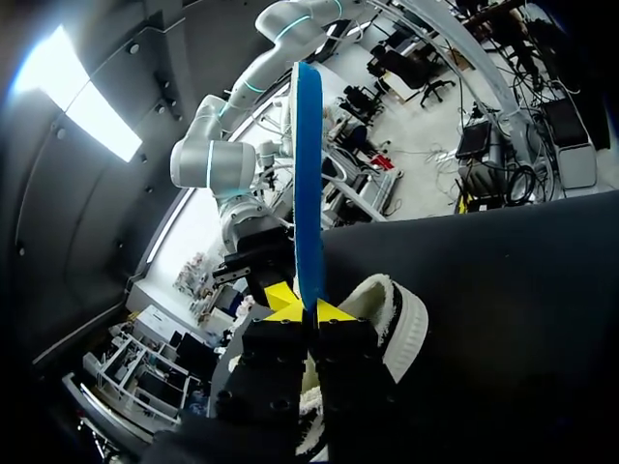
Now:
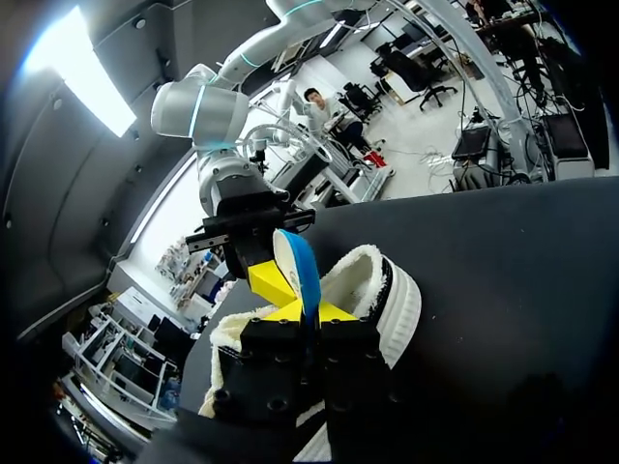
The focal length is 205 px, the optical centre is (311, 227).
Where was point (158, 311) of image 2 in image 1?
[179, 327]
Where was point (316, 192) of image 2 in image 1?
[327, 200]
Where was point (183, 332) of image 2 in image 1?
[205, 346]
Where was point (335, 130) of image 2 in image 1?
[340, 137]
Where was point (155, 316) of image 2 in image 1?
[176, 332]
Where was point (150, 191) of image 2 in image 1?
[162, 211]
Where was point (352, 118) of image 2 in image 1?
[355, 122]
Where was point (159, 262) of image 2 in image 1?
[176, 279]
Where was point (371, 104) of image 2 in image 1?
[373, 105]
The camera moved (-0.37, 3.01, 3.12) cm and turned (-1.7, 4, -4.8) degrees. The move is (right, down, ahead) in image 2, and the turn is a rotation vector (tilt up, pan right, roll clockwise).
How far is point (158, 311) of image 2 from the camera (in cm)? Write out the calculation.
In image 1: (179, 327)
Lens distortion: too large to triangulate
Depth ≈ 302.7 cm
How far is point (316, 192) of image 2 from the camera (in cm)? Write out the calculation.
In image 1: (327, 200)
Lens distortion: small
With the camera's turn undone = (327, 200) rotated by (1.7, -4, 4.8) degrees = (315, 195)
Disparity in y = 195 − 192 = 3 px, too small to triangulate
Depth ≈ 232.1 cm
